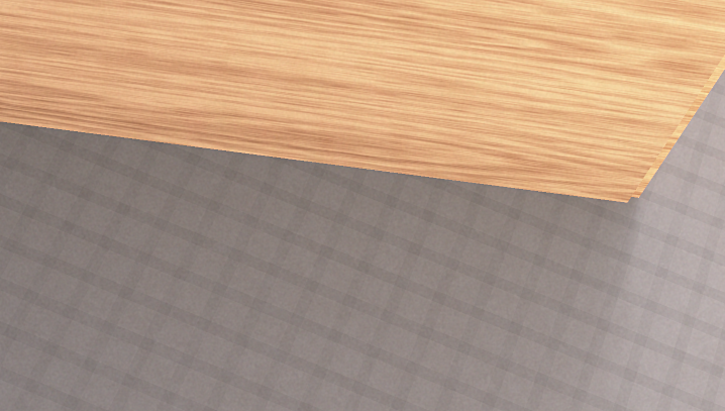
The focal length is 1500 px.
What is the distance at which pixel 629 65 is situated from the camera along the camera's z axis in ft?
2.043

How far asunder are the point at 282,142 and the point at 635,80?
0.550ft

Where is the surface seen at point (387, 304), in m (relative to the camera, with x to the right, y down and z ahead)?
(0.011, 0.045, 0.686)

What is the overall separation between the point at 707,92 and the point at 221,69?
208mm

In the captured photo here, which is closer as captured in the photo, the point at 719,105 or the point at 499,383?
the point at 499,383

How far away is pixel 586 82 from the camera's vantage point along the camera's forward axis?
2.088ft

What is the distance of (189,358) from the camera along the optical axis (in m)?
0.660

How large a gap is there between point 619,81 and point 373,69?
10.4 cm

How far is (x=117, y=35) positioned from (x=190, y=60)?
0.108 ft

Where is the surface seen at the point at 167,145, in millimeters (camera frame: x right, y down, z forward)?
(-92, -28, 707)

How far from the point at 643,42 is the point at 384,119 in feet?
0.414

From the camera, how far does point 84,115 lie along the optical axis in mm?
690

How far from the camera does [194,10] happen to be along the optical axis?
1.998 ft

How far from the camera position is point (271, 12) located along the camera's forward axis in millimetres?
607

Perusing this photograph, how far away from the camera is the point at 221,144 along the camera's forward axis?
70.5 cm

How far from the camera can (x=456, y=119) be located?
671 millimetres

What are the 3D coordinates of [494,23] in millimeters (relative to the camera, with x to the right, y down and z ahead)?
(53, -73, 603)

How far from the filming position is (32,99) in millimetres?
680

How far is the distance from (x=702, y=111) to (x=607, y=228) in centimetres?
8.8
